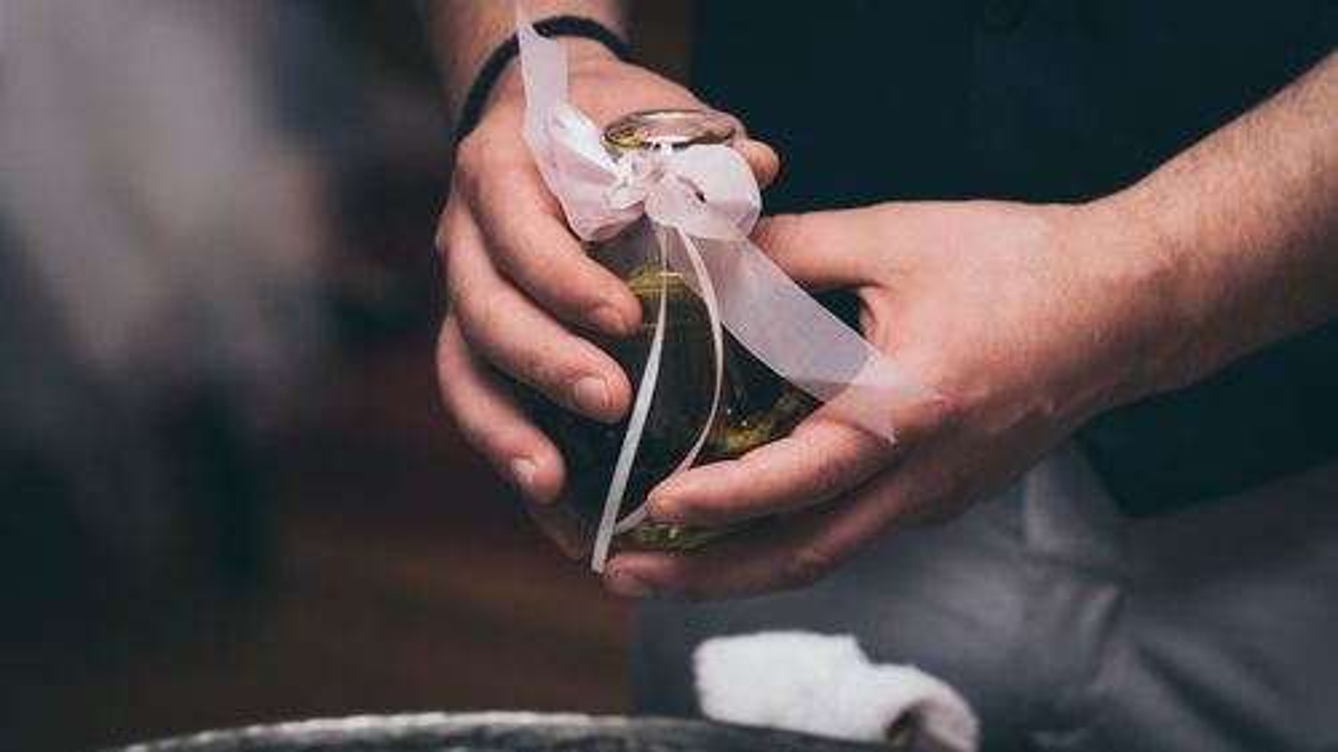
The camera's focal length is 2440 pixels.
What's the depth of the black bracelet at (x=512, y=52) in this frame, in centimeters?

It's 79.4 cm away.

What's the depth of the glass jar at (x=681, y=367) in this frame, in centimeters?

It's 65.9 cm away.

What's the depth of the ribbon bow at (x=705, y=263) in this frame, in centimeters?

It's 66.3 cm away.

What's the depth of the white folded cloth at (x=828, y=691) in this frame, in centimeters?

It's 79.8 cm away.

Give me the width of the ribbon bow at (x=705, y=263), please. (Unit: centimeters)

roughly 10.5 cm

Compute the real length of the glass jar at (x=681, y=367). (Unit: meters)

About 0.119 m, I think.

